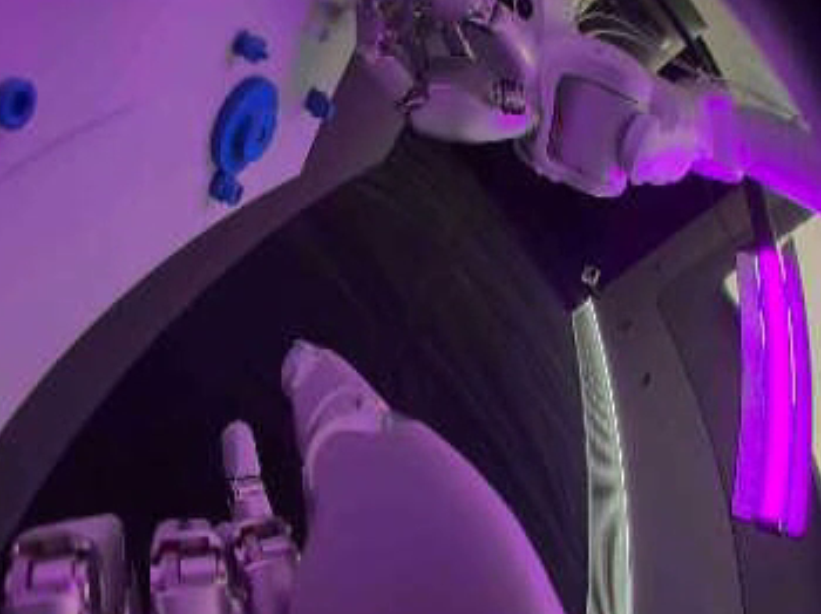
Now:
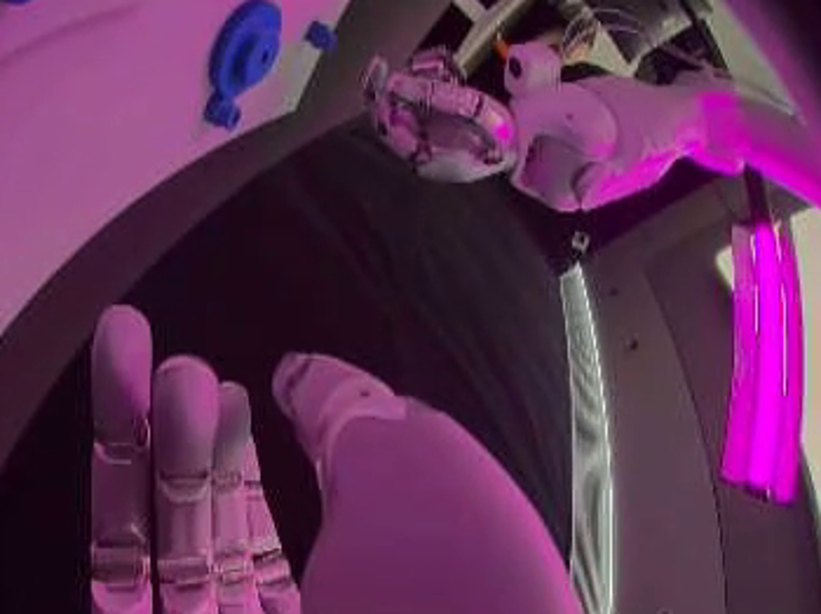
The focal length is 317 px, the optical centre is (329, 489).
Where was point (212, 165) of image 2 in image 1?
[221, 234]
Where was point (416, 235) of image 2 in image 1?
[428, 284]
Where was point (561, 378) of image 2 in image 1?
[576, 421]
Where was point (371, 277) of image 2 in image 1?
[384, 328]
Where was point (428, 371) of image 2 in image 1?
[440, 419]
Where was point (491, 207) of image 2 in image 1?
[503, 250]
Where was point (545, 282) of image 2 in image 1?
[557, 322]
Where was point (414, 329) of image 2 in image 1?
[426, 378]
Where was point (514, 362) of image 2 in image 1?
[528, 406]
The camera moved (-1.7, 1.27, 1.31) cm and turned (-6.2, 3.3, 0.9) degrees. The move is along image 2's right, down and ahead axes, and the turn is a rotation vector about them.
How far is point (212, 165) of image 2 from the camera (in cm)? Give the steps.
In image 1: (221, 234)
Lens distortion: too large to triangulate
Depth by eye ≈ 22.6 cm
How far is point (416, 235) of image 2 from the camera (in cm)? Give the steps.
In image 1: (428, 284)
Lens distortion: too large to triangulate
Depth by eye ≈ 106.7 cm
